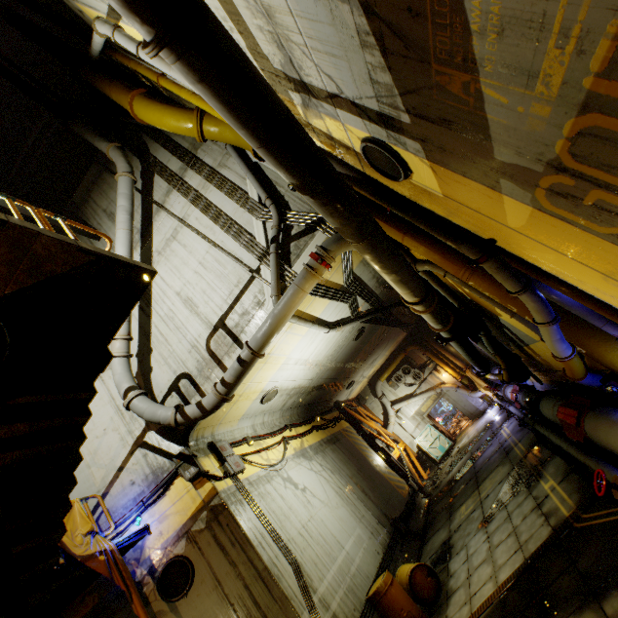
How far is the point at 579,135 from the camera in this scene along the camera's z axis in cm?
212

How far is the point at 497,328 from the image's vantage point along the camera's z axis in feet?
30.9

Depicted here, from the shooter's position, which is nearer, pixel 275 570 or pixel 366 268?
pixel 275 570

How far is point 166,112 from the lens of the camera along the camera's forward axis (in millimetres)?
9091

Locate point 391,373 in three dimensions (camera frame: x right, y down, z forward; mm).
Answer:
(6441, 5060, 24355)

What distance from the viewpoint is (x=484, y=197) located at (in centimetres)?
357

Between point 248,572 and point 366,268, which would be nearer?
point 248,572

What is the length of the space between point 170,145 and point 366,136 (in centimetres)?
1015

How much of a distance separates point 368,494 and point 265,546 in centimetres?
682

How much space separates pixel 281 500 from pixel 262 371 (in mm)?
3953

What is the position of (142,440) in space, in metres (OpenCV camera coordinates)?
(-4.87, 3.84, 9.17)

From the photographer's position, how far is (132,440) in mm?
9159

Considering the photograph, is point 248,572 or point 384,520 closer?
point 248,572

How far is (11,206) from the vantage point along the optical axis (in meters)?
5.02

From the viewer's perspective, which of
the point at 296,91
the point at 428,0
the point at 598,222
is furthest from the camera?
the point at 296,91

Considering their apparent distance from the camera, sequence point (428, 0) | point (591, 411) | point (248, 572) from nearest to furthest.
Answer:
point (428, 0) → point (591, 411) → point (248, 572)

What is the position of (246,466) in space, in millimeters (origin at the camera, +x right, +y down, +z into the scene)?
(-1993, 4993, 9906)

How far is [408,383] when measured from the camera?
23.7m

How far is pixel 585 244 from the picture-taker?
310cm

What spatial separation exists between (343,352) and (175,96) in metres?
12.3

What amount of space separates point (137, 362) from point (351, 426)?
42.2ft

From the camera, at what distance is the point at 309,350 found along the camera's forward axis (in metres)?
11.8

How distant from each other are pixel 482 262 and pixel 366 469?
13935 millimetres
